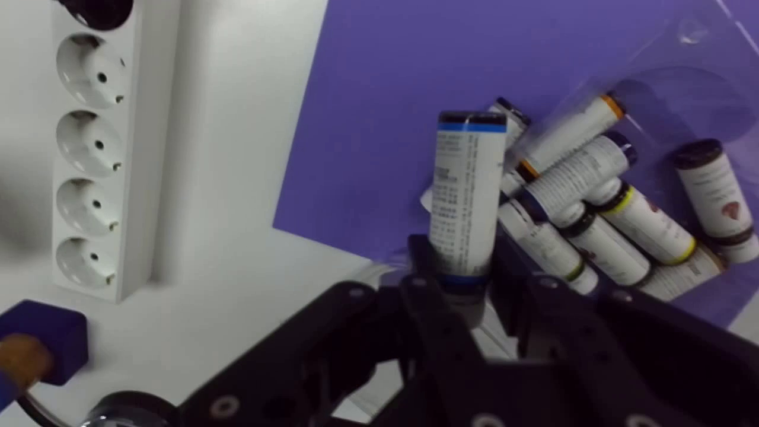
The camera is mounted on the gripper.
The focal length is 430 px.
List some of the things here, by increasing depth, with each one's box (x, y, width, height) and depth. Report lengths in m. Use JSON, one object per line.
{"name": "clear plastic container", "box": [507, 0, 252, 327], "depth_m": 0.195}
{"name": "white power strip", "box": [50, 0, 130, 302], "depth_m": 0.252}
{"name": "purple sheet", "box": [274, 0, 481, 325], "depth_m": 0.282}
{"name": "dark blue cube", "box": [0, 300, 88, 85], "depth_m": 0.330}

